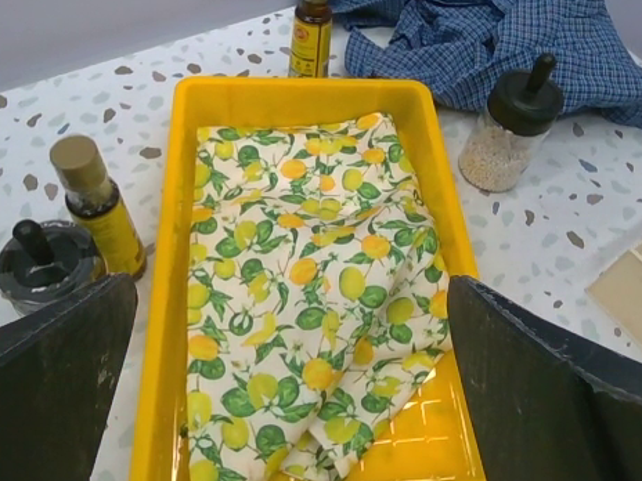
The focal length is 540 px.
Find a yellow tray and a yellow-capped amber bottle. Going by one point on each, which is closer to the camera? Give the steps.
Yellow tray: at (426, 463), depth ≈ 38.7 cm
Yellow-capped amber bottle: at (313, 25), depth ≈ 51.5 cm
Compare the depths: 38.7 < 51.5
Closer to the camera: yellow tray
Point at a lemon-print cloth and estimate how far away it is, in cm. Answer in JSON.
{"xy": [318, 329], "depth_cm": 38.6}
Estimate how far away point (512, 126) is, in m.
0.473
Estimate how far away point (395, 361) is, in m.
0.421
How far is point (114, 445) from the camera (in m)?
0.379
